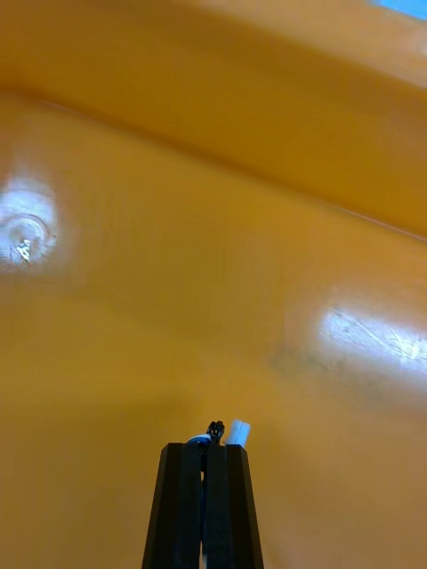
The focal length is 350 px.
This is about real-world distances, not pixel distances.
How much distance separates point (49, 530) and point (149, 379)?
0.065 m

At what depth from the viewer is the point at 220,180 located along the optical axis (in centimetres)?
14.0

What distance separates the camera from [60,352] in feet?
0.431

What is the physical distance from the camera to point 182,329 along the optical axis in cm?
13.4

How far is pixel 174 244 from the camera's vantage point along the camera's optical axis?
0.448 ft

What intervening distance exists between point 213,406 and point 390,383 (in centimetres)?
7.0

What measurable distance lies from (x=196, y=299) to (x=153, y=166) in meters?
0.055

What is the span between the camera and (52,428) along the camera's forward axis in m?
0.129

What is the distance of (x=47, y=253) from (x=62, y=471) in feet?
0.267

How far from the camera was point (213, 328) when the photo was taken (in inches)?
5.31

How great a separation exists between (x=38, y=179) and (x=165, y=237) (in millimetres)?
54

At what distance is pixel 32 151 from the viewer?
0.136 metres

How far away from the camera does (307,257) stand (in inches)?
5.47

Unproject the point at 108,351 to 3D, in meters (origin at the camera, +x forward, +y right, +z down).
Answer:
(0.132, -0.037, 0.025)

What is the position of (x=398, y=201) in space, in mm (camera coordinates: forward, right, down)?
(130, 72, -31)

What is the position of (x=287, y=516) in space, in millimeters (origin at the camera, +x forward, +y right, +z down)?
(131, 31, 88)

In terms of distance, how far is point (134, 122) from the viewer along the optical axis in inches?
5.28

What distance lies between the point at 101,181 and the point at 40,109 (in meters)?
0.038
